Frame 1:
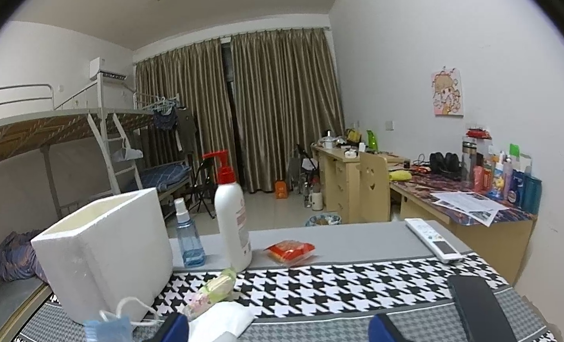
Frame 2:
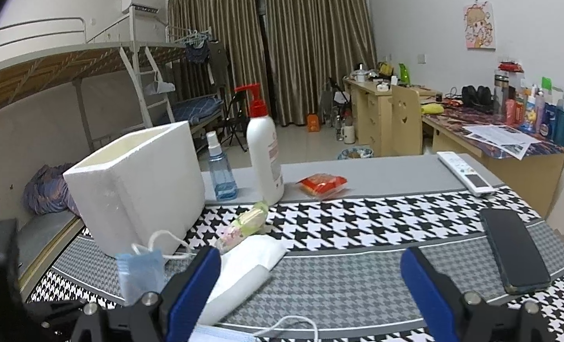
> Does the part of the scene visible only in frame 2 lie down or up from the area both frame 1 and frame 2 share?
down
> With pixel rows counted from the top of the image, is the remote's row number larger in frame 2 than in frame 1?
no
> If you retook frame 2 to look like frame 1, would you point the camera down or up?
up
